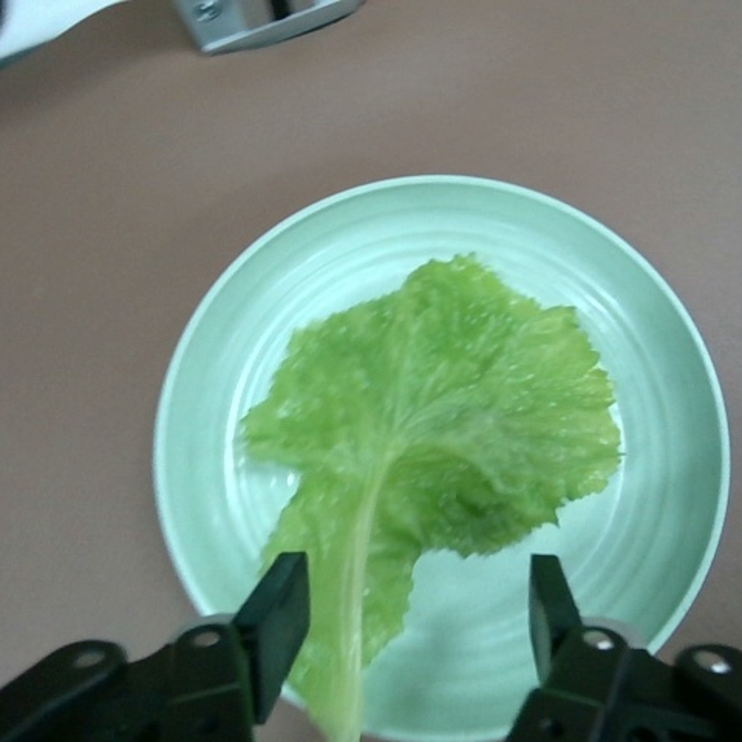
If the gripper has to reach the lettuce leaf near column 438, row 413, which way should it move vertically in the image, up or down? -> up
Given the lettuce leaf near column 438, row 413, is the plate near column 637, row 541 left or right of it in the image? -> right
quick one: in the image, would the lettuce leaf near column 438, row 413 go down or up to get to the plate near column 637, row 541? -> down
